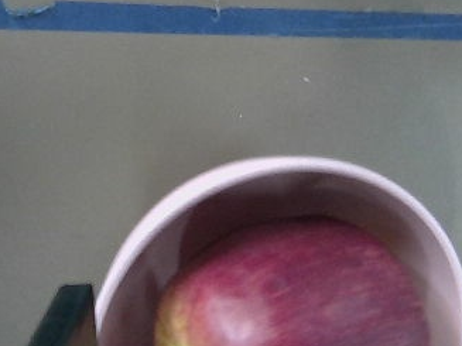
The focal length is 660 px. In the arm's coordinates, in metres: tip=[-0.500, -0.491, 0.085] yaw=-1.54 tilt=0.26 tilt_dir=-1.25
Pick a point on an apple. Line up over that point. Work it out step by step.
Apple: pixel (294, 341)
Where the gripper would land: (245, 267)
Gap right in the picture ≈ 0.010 m
Gap up in the picture ≈ -0.016 m
Picture right, in the arm's axes = (cos(yaw), sin(yaw)) = (cos(-1.54), sin(-1.54)) = (0.031, -1.000)
Picture up, in the arm's axes = (-sin(yaw), cos(yaw)) = (1.000, 0.031)
Move = gap right × picture right + gap up × picture up = 0.010 × (0.031, -1.000) + (-0.016) × (1.000, 0.031) = (-0.016, -0.010) m
New position = tip + move = (-0.500, -0.491) + (-0.016, -0.010) = (-0.516, -0.501) m
Length of the move = √((-0.016)² + (-0.010)²) = 0.019 m
Lined up to begin with (within 0.02 m)? 0.019 < 0.02, so yes
